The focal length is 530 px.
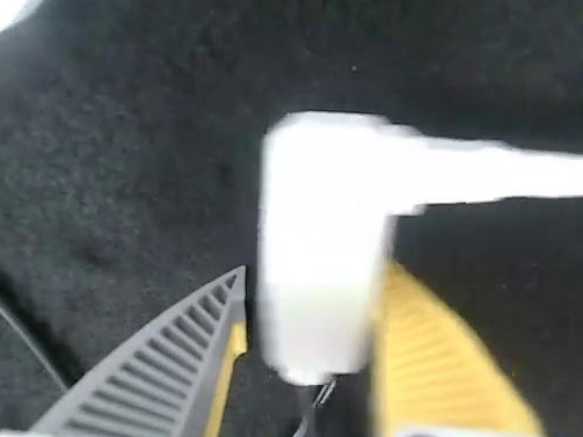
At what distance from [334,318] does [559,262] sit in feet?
0.20

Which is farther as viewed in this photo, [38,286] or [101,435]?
[38,286]

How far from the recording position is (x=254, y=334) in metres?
0.14

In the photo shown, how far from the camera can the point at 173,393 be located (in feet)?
0.29

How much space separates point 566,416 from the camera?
13.8cm

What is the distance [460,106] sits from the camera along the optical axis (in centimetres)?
12.1

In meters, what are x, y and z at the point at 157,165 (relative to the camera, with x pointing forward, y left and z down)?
(0.129, 0.033, -0.013)

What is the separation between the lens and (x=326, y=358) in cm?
11.1

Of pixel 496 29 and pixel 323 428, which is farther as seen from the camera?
pixel 323 428

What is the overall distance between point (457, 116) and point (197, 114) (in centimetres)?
6.1

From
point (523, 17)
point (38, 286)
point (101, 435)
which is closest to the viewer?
point (101, 435)

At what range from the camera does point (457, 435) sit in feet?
0.25

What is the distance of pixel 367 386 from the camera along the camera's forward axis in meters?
0.14

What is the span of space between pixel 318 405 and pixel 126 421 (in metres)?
0.07

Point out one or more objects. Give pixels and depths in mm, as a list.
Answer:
- white plug (326, 220): 97 mm

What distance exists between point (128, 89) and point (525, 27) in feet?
0.30

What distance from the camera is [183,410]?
8.5 cm

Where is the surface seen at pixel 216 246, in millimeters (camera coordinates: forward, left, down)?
(133, 19, 7)
